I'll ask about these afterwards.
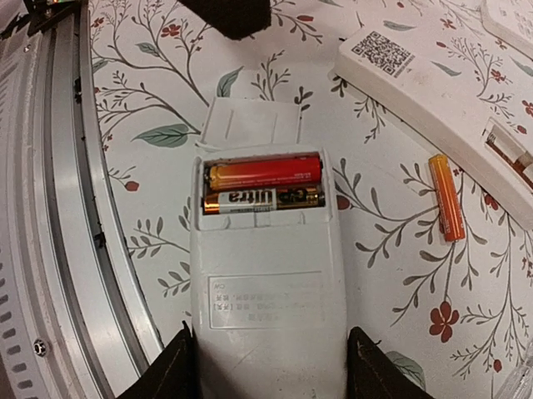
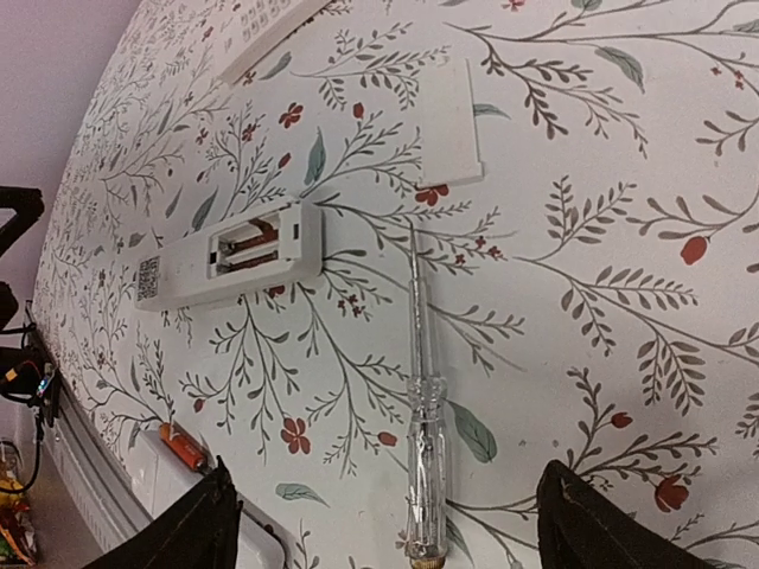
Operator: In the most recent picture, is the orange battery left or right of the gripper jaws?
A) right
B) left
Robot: B
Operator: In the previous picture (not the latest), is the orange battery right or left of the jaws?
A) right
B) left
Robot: A
